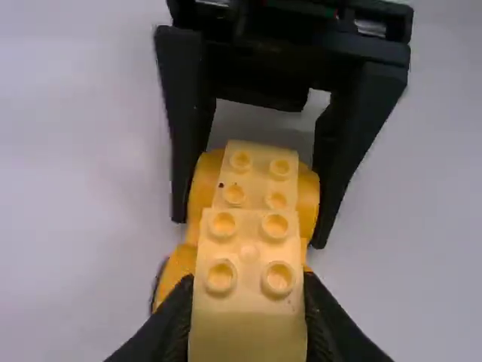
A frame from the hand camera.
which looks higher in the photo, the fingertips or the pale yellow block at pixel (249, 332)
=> the fingertips
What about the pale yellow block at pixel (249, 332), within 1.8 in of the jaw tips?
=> yep
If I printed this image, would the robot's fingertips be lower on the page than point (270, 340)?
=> nope
